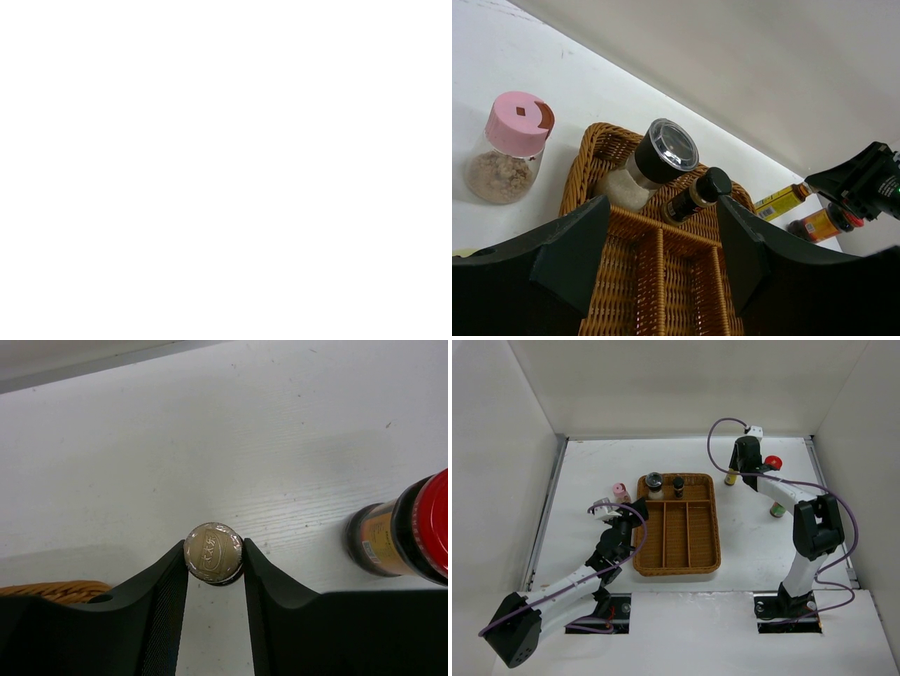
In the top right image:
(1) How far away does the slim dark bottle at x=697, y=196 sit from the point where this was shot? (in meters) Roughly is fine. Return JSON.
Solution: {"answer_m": 0.34}
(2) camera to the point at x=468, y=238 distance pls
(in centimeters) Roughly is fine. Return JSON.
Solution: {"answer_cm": 24}
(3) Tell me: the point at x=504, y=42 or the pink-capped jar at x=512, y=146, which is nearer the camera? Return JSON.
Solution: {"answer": "pink-capped jar at x=512, y=146"}
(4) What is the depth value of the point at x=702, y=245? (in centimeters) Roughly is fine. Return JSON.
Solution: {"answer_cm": 35}
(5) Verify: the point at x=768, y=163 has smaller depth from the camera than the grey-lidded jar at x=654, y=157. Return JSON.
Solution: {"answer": false}
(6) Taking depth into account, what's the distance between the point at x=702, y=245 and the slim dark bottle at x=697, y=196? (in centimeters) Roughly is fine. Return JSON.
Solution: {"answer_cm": 6}
